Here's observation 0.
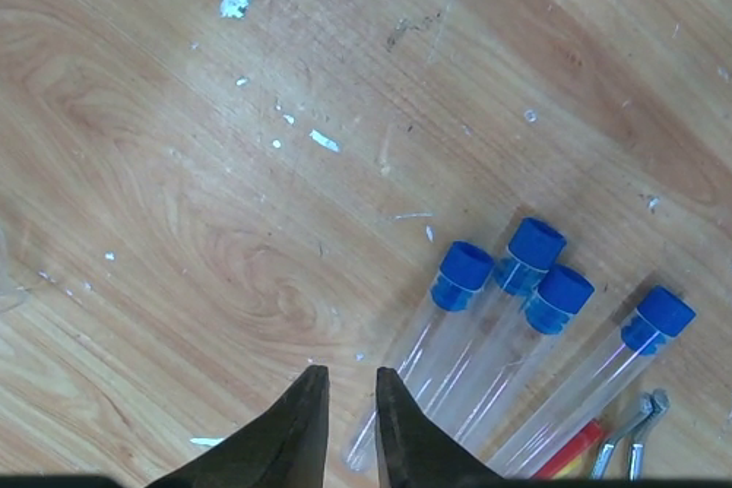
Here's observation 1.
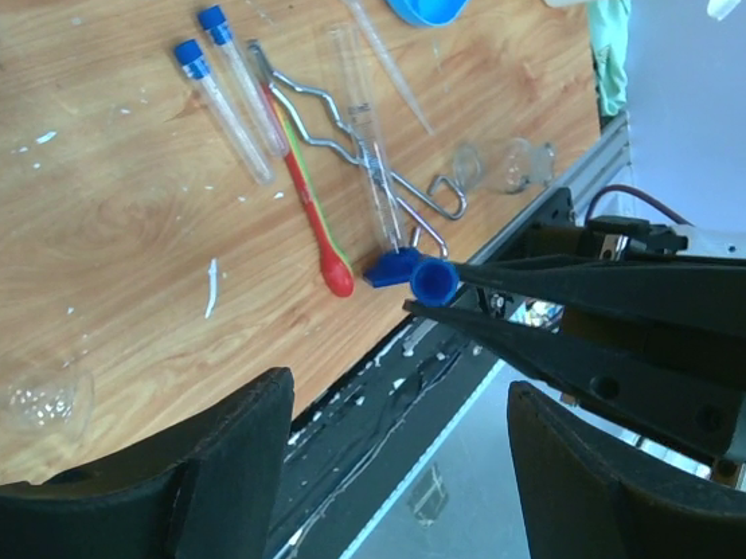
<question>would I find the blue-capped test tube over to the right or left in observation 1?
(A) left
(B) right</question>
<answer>A</answer>
